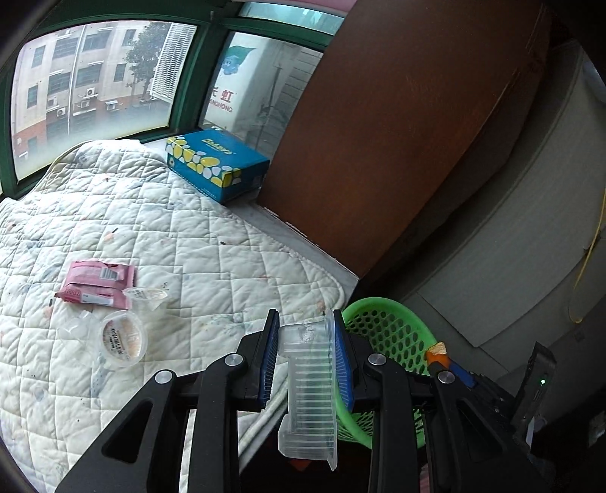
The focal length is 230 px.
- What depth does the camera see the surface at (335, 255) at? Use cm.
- 50.3 cm
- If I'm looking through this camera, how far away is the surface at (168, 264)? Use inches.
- 13.1 in
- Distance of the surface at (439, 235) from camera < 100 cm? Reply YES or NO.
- YES
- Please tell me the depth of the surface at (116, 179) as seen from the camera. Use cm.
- 39.0 cm
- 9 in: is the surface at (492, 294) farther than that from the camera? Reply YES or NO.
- YES
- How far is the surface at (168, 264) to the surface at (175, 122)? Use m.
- 0.582 m
